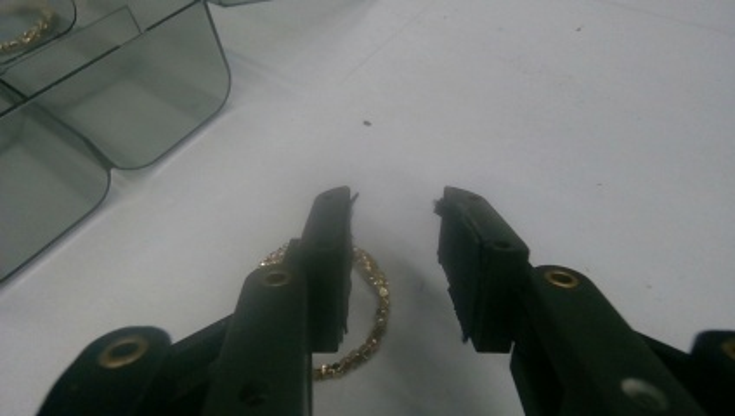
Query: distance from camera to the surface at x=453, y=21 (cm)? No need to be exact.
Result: Roughly 20 centimetres from the viewpoint.
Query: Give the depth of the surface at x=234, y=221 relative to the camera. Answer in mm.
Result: Looks like 131 millimetres.
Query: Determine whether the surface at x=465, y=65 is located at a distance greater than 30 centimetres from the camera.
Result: No.
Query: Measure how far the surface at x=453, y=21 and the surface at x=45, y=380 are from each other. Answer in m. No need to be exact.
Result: 0.22 metres or so.
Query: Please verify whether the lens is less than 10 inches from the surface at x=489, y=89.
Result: Yes.
